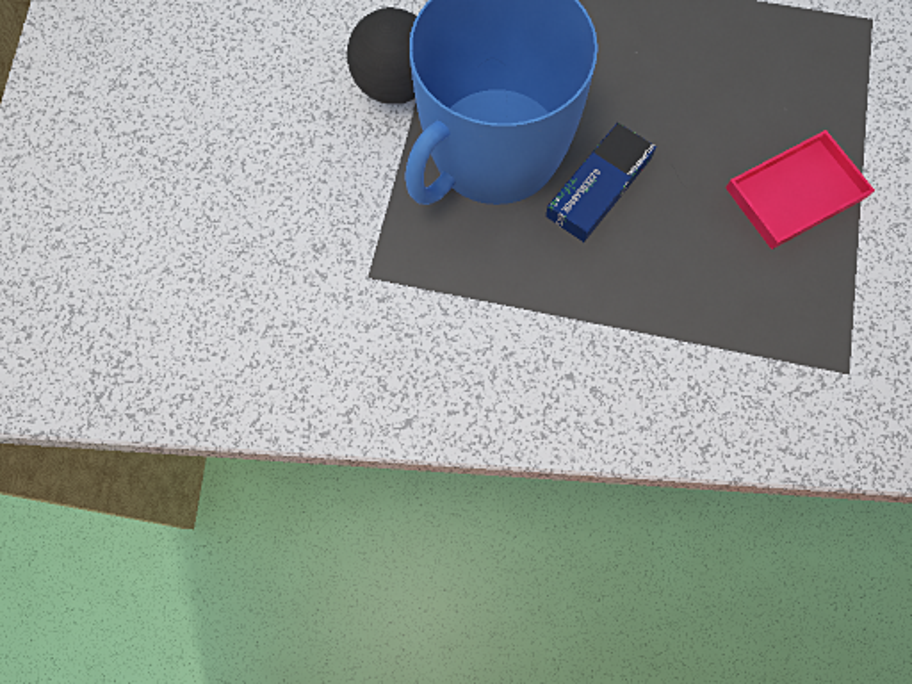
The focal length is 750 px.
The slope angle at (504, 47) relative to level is 85°.
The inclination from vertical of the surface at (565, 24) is 1°.
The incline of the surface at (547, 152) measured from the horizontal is 87°.
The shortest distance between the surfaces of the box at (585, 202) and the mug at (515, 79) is 0.01 meters.
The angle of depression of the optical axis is 72°.
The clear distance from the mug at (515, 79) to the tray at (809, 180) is 0.10 meters.
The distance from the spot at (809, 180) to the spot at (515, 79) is 0.19 meters.
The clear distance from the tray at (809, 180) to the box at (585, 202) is 0.05 meters.
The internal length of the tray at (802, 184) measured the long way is 0.07 meters.
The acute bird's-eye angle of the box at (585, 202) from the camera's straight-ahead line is 42°.
